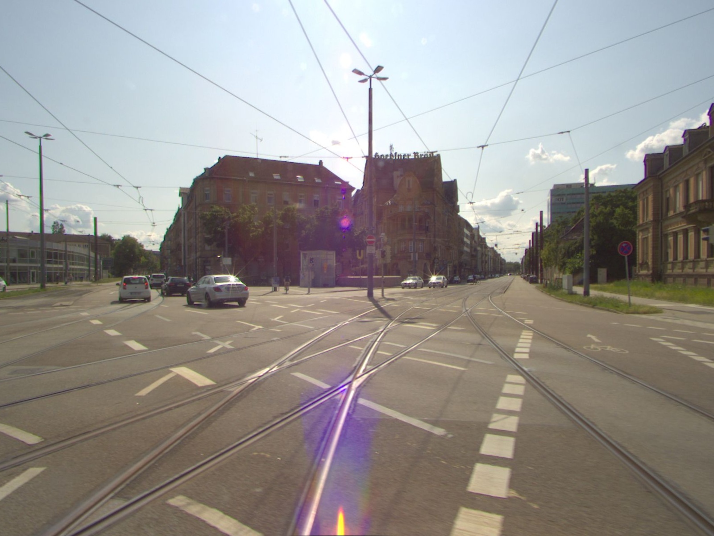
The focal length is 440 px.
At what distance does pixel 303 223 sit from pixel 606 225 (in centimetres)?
4197

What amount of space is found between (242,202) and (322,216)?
42.1 feet

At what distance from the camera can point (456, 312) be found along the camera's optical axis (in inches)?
679

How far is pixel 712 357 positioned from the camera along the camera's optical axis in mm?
8582

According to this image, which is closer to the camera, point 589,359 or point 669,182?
point 589,359

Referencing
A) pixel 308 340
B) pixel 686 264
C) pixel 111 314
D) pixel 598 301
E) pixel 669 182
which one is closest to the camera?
pixel 308 340

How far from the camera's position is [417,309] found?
18738 millimetres

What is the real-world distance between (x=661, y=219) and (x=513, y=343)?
44854mm

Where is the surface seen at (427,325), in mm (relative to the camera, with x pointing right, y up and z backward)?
(2004, -1599, -12706)

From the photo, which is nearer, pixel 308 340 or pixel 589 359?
pixel 589 359

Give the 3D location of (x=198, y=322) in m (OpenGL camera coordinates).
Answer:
(-4.76, -1.57, -12.93)

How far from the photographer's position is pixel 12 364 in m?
7.05

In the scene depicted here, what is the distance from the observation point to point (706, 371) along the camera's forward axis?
23.8 ft

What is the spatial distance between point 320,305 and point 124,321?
9.07m

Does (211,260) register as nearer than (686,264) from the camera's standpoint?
No

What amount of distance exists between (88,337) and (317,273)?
136 feet

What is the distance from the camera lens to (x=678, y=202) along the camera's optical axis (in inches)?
1647

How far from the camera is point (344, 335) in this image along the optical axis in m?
10.8

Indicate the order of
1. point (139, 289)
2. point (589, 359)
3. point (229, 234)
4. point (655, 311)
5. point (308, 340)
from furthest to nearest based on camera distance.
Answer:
point (229, 234) → point (139, 289) → point (655, 311) → point (308, 340) → point (589, 359)

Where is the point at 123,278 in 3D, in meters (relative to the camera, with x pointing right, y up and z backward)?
(-13.04, -0.56, -23.89)

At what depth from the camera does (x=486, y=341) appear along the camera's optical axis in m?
9.87

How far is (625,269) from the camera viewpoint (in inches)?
2347

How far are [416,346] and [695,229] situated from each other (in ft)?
128
